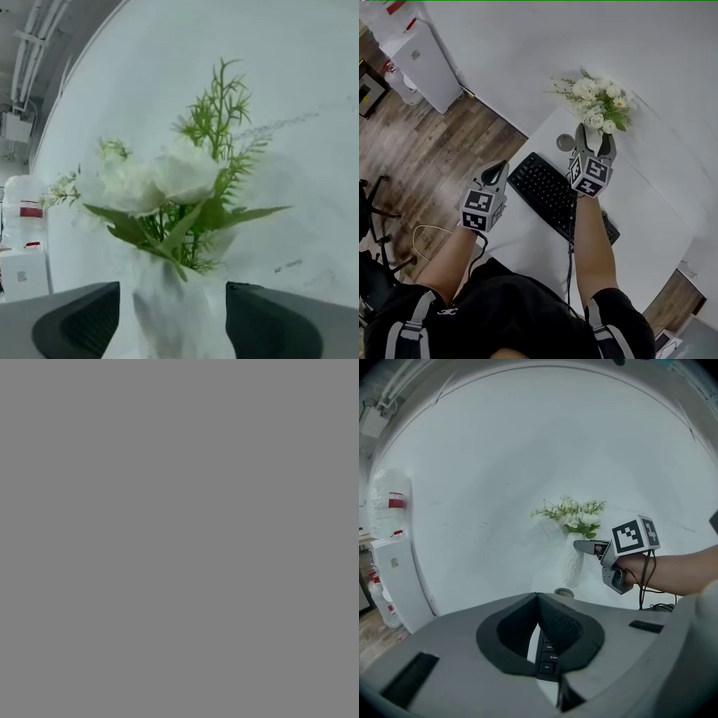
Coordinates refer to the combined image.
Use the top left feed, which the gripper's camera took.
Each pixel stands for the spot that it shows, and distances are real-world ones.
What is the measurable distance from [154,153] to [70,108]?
0.875 metres

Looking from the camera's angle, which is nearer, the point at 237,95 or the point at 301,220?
the point at 301,220

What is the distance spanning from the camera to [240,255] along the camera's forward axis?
0.481ft

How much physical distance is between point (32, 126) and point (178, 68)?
12.852ft

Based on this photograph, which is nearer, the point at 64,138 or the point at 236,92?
the point at 236,92

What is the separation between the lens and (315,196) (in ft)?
0.387

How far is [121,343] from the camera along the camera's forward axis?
232 mm

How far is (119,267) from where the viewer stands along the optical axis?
0.268 metres

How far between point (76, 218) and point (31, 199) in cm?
76.7

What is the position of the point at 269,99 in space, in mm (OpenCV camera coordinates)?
(99, -92, 160)

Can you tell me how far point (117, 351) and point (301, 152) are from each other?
1.750ft

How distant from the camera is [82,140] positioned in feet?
1.657

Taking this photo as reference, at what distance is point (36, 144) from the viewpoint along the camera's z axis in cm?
311.5

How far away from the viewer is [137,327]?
0.703 ft

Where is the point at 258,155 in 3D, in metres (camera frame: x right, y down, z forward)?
(0.081, -0.026, 0.158)

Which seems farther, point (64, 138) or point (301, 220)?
point (64, 138)

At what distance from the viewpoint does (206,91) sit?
0.214m
